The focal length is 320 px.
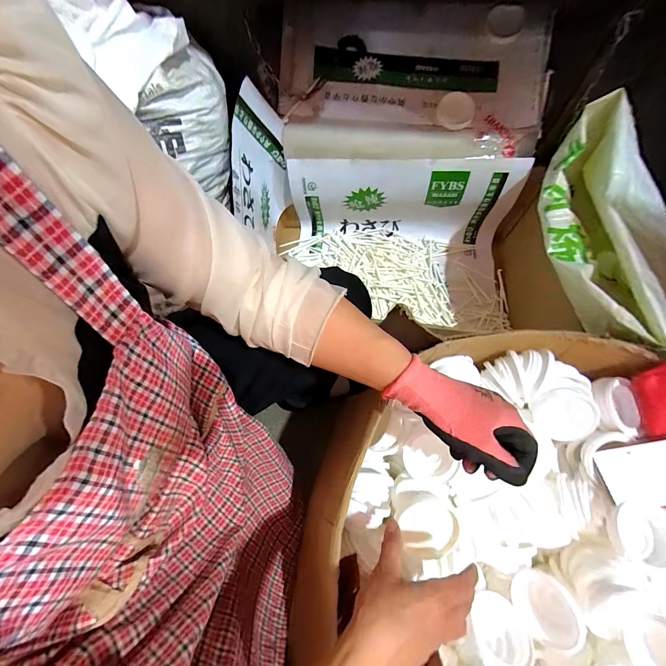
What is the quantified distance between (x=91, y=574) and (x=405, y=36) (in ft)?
3.39

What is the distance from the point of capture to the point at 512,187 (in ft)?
2.64

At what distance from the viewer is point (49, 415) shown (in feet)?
0.68

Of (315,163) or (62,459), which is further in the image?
(315,163)

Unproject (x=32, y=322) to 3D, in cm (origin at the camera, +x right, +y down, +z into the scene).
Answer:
(-15.9, -0.6, 16.7)

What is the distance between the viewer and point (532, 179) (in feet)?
2.61

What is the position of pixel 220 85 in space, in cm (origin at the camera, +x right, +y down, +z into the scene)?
(-19.2, -42.4, 54.1)

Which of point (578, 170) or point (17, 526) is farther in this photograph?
point (578, 170)

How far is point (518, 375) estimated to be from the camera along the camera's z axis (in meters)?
0.43

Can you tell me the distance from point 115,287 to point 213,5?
2.124ft

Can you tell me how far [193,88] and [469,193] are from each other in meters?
0.64

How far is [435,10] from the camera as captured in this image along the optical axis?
0.61 m

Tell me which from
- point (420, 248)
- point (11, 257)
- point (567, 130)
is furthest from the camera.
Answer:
point (420, 248)

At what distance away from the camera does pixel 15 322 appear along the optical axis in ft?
0.53

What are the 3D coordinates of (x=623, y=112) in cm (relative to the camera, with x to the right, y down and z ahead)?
(57.7, -43.8, 62.9)

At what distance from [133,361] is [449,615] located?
341mm

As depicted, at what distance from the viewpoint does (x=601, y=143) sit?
2.211 feet

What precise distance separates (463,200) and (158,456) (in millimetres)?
860

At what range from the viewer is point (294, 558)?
20.39 inches

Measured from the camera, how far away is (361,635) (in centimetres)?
24.6

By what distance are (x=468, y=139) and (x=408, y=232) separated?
0.28 metres

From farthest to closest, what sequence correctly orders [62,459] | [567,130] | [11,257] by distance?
[567,130]
[62,459]
[11,257]

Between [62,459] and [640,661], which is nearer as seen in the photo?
[62,459]
